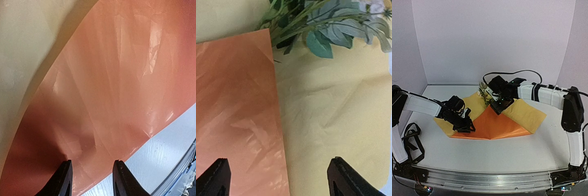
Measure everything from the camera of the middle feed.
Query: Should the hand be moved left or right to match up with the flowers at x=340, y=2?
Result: right
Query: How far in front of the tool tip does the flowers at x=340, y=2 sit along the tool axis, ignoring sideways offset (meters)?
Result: 0.144
